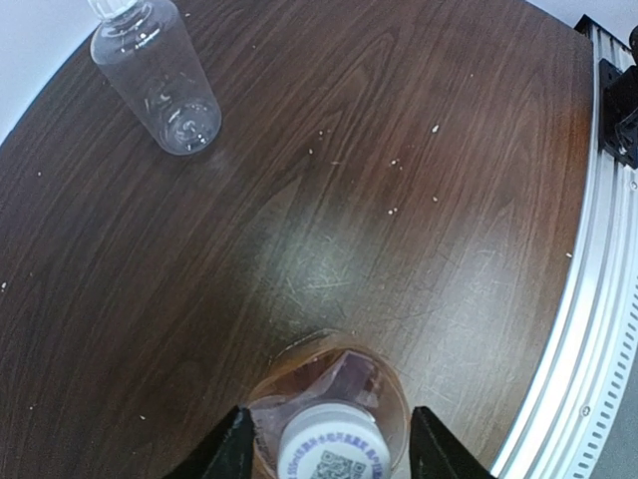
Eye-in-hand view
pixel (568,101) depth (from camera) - 325 millimetres
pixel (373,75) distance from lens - 321 millimetres
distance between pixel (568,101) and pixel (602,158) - 85 millimetres
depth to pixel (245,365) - 251 millimetres
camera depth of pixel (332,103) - 310 millimetres
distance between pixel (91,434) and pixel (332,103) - 400 millimetres
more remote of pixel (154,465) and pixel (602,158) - Pixel (602,158)
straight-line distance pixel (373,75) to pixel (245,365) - 307 millimetres
